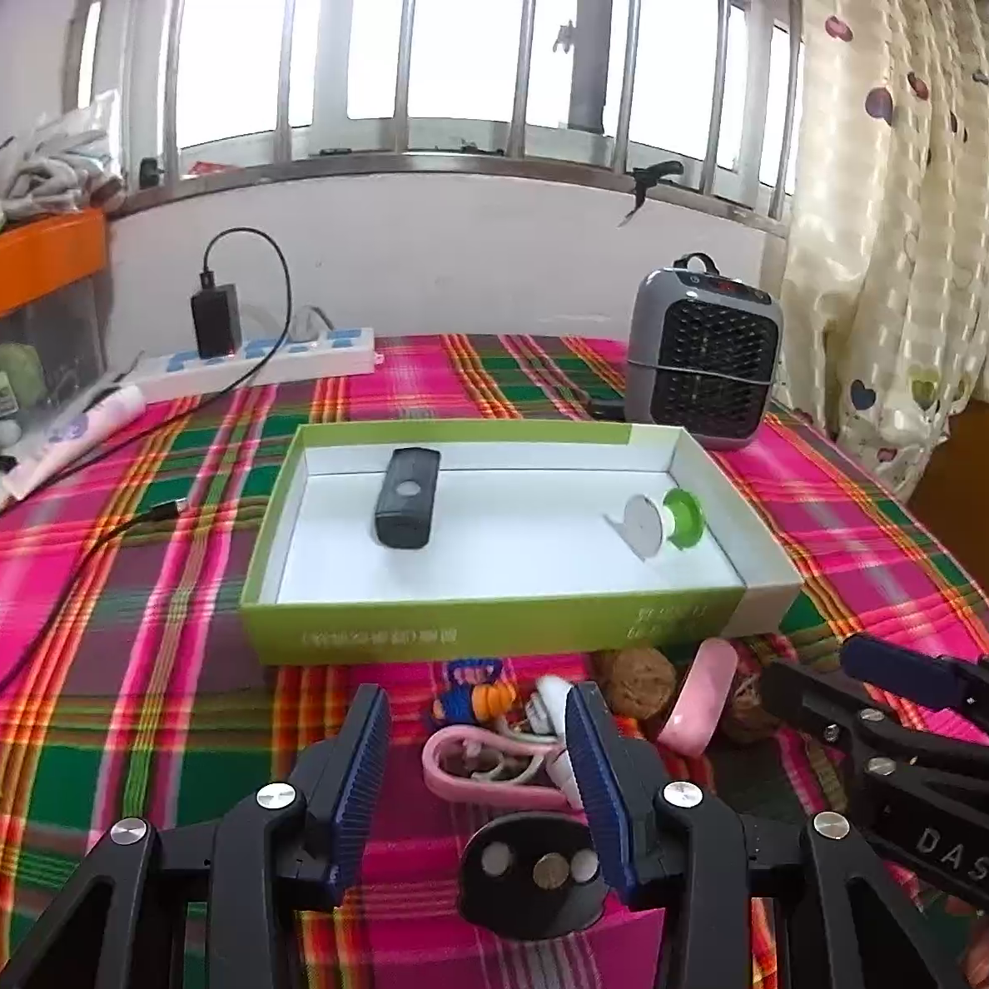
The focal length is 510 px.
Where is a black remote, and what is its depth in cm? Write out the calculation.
Pixel: (405, 509)
Opposite edges: (379, 494), (433, 501)
Size in pixels = √((433 - 379)² + (501 - 494)²) = 54 px
Actual size ≈ 2.7 cm
Distance = focal length · actual size / size in pixels = 510 · 2.7 / 54 = 25.5 cm
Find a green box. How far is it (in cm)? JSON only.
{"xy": [503, 629], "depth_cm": 19.1}
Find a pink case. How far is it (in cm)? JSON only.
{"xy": [703, 696], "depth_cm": 16.9}
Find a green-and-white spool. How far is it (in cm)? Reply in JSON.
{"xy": [669, 521], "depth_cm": 24.0}
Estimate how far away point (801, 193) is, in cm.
45.5
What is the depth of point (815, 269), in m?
0.526
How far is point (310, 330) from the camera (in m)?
0.434
